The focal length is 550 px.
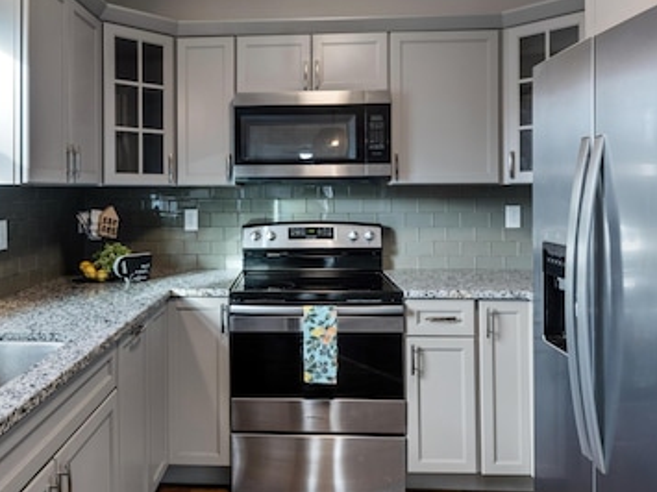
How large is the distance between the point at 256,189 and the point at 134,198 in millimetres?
690

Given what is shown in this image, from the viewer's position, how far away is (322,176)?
8.58 ft

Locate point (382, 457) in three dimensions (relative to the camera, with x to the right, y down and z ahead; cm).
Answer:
(21, 89, 245)

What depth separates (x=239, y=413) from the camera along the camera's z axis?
2.41 meters

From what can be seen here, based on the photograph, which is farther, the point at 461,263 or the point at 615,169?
the point at 461,263

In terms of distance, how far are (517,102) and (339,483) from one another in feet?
6.27

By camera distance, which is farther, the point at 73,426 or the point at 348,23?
the point at 348,23

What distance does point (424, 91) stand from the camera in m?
2.72

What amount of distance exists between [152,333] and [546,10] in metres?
2.22

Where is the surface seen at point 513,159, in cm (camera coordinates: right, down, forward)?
(87, -42, 272)

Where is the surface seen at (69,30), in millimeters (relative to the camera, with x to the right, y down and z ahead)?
(-1042, -866, 2045)

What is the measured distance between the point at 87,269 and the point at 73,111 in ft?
2.62

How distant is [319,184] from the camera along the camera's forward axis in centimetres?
295

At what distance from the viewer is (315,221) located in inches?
117

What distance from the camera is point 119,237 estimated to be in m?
2.95

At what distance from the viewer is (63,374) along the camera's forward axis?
123 centimetres

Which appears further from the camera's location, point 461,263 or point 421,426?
point 461,263

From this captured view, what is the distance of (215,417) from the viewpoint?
2428mm

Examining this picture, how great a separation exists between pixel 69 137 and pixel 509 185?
2.18 m

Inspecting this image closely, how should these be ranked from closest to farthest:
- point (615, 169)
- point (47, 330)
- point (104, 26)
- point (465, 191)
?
point (615, 169)
point (47, 330)
point (104, 26)
point (465, 191)

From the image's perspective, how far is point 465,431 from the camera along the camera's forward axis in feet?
8.25

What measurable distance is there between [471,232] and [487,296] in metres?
0.69

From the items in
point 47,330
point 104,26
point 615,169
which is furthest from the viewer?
point 104,26
